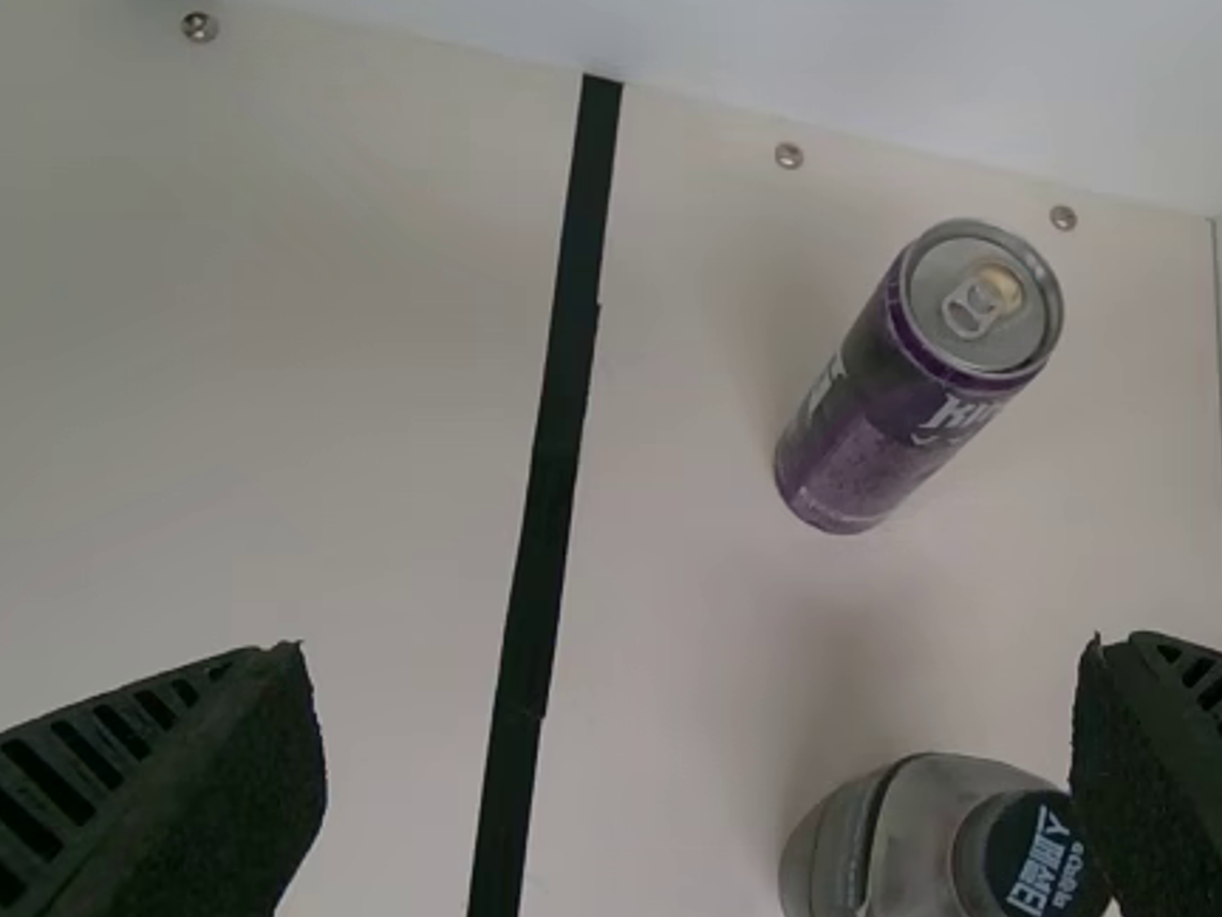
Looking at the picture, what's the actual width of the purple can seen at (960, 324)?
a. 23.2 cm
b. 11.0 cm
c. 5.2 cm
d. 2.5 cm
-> c.
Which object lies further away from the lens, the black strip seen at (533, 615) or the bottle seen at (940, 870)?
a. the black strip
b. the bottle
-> a.
